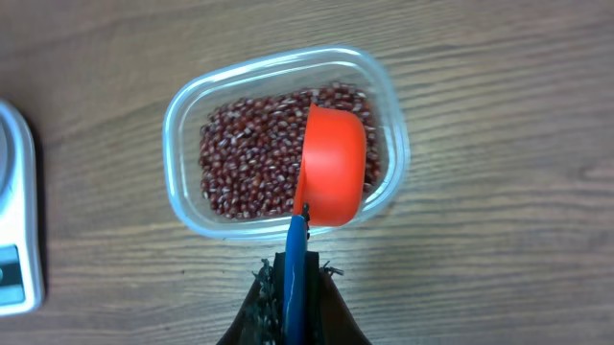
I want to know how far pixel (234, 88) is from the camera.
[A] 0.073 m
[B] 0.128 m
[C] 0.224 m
[C]
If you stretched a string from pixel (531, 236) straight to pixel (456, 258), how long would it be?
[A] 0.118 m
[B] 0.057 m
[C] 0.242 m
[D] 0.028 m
[B]
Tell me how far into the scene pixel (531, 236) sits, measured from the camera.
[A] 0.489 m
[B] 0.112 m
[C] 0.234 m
[C]
